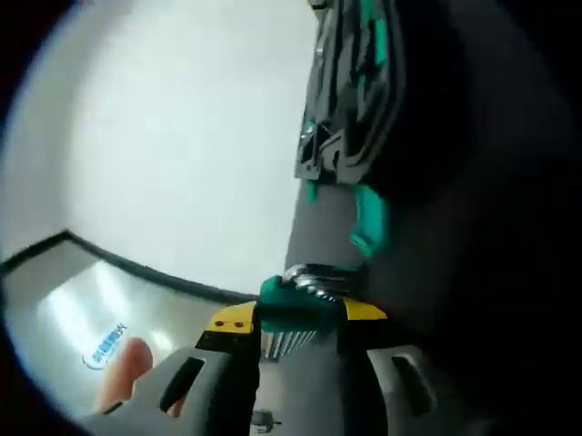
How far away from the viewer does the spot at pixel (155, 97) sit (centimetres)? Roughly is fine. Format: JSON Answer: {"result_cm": 53}
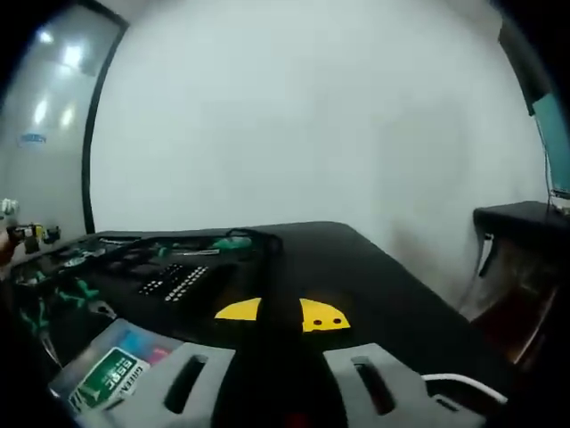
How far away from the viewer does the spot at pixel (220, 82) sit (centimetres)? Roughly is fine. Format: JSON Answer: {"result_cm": 51}
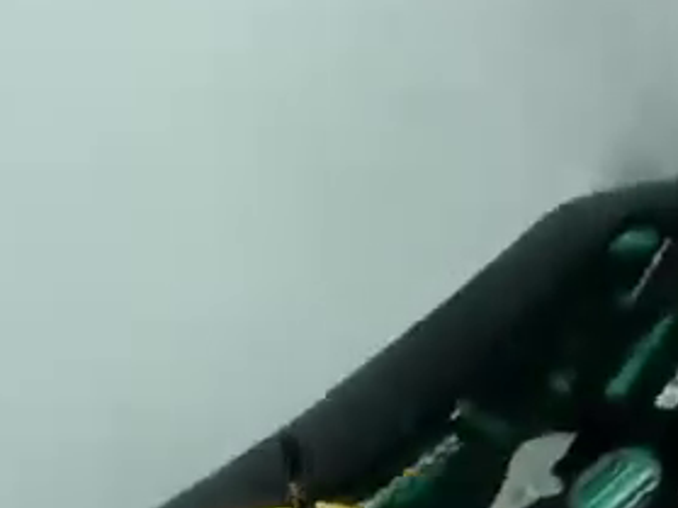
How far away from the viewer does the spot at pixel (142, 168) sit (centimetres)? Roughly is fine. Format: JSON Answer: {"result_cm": 55}
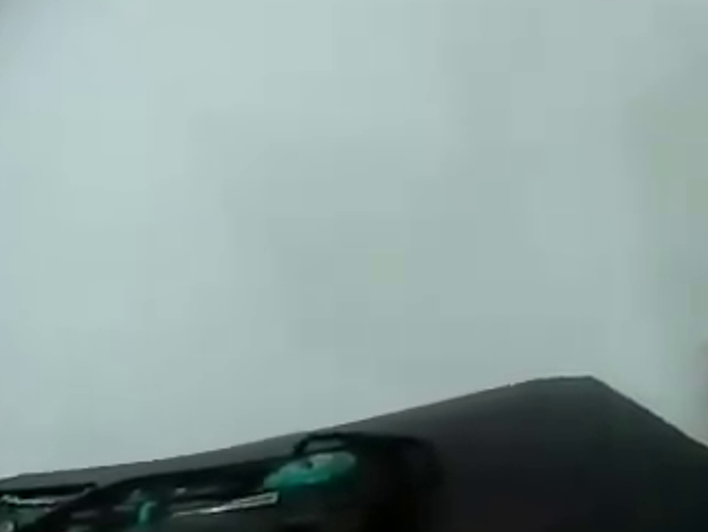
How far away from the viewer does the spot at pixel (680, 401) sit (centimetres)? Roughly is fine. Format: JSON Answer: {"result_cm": 48}
